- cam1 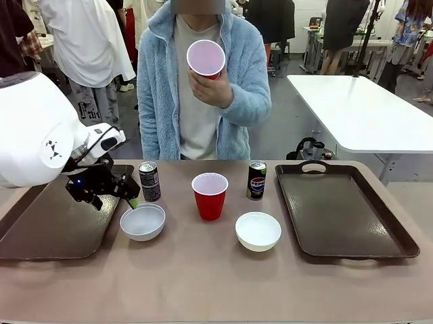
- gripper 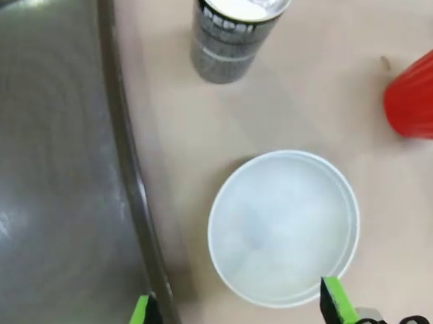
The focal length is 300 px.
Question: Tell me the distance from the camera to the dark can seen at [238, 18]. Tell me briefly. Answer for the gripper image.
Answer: 14.1 centimeters, roughly.

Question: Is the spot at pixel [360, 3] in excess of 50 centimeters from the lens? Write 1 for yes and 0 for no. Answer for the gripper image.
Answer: 0

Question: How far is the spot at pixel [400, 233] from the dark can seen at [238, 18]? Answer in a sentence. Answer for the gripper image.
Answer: It comes to 27.8 centimeters.

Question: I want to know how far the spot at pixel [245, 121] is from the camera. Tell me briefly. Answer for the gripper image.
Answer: Around 24.8 centimeters.

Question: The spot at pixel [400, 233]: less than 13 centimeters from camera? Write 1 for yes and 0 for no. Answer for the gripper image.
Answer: 0

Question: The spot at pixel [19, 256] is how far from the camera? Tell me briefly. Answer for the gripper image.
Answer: Around 20.1 centimeters.

